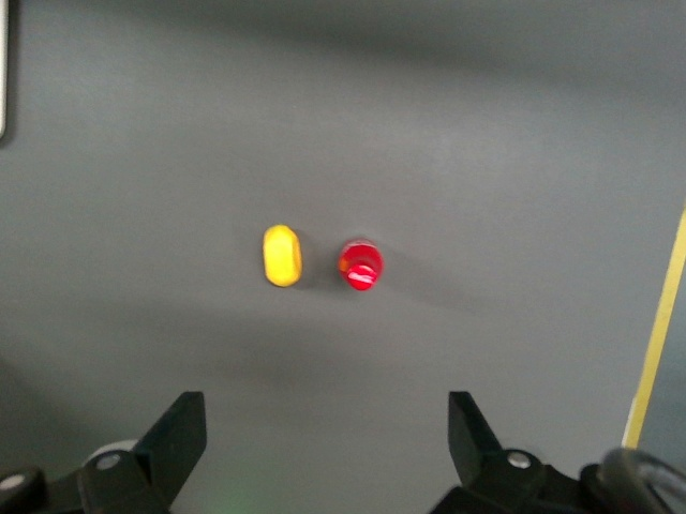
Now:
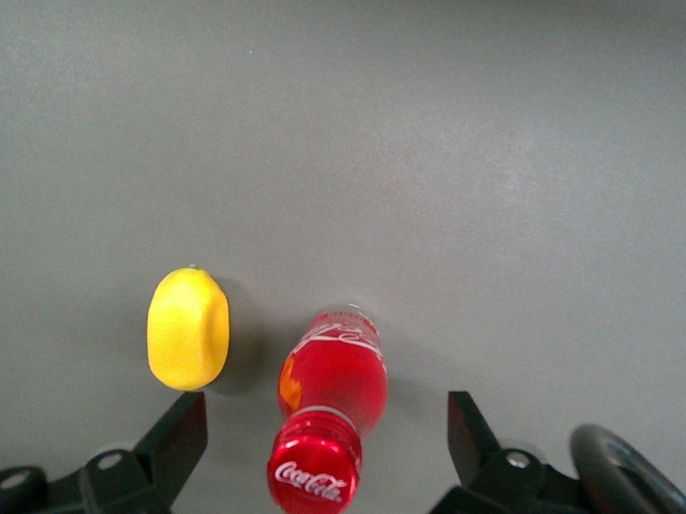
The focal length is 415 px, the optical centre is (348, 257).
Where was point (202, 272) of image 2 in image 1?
[286, 226]
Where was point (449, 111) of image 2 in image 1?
[401, 127]
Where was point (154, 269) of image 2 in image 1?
[256, 229]
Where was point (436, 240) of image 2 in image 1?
[402, 196]
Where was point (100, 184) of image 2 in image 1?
[221, 187]
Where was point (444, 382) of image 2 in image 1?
[413, 269]
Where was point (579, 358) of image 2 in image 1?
[482, 249]
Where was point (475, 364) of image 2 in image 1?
[428, 258]
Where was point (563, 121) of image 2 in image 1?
[462, 125]
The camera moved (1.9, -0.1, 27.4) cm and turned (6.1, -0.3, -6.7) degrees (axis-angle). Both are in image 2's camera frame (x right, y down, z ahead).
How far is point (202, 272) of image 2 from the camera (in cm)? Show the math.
Match in image 1: (286, 226)
Lens distortion: small
Corrected for the turn = (286, 226) rotated by (-6.1, 0.3, 6.7) degrees = (290, 263)
Shift in x = 290 − 202 = 88 px
Pixels from centre = 290 − 348 = -58 px
Depth = (focal length × move right − pixels from centre × move ahead) ÷ shift = (415 × 1.9 − (-58) × 27.4) ÷ 88 = (788.5 − (-1589.2)) ÷ 88 = 2377.7 ÷ 88 = 27.0 cm
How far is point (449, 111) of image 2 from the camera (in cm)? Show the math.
Match in image 1: (401, 127)
Lens distortion: small
Corrected for the turn = (401, 127) rotated by (-6.1, 0.3, 6.7) degrees = (414, 181)
Shift in y = 181 − 111 = 70 px
Pixels from centre = 181 − 257 = -76 px
Depth = (focal length × move down − pixels from centre × move ahead) ÷ shift = (415 × (-0.1) − (-76) × 27.4) ÷ 70 = (-41.5 − (-2082.4)) ÷ 70 = 2040.9 ÷ 70 = 29.2 cm
